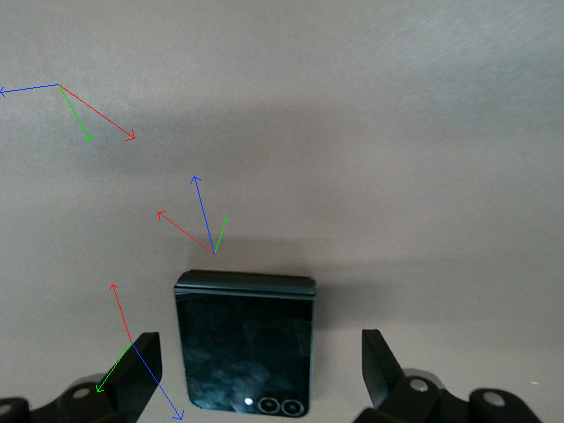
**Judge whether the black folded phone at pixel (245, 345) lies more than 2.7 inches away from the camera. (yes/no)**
yes

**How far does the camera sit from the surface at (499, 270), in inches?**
6.5 inches

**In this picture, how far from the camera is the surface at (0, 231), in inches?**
7.2 inches

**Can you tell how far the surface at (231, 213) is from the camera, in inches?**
6.6 inches

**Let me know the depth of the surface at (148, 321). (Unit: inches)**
7.6 inches

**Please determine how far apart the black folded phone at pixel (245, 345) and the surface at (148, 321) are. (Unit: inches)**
2.4 inches

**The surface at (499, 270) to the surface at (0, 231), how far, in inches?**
10.2 inches

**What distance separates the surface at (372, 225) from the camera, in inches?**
6.4 inches

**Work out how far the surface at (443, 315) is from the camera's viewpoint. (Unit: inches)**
6.9 inches

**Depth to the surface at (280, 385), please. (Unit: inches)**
7.1 inches

